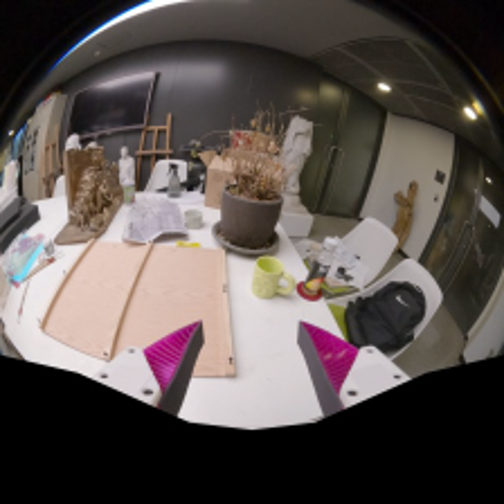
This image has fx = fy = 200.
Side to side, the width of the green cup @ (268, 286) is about 11.1 centimetres.
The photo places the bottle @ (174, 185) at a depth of 104.4 centimetres.
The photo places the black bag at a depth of 70.3 centimetres.
